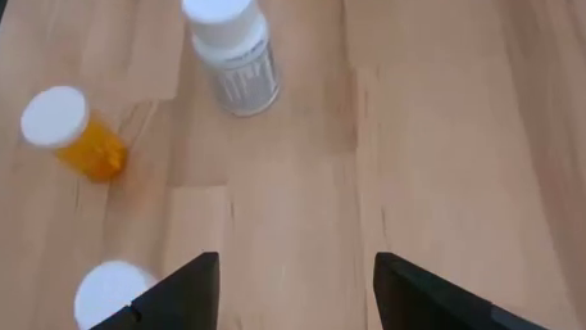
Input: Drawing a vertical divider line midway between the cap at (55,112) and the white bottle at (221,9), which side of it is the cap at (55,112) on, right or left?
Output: left
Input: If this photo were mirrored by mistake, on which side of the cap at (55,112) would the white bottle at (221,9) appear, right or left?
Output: left
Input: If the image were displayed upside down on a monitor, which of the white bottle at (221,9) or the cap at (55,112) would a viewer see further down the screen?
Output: the white bottle
